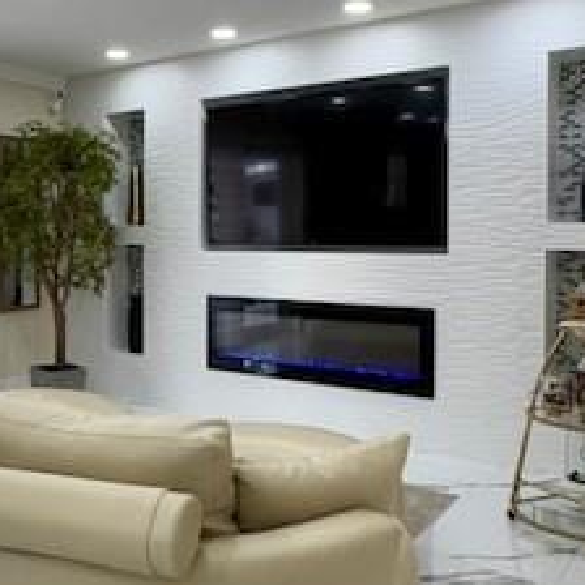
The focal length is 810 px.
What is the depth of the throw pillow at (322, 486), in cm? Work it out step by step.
Opposite edges: (234, 480), (405, 480)
True size ≈ 39.0 cm
Size in pixels = 405 - 234 = 171 px
Depth = focal length · true size / size in pixels = 810 · 39.0 / 171 = 184.7 cm
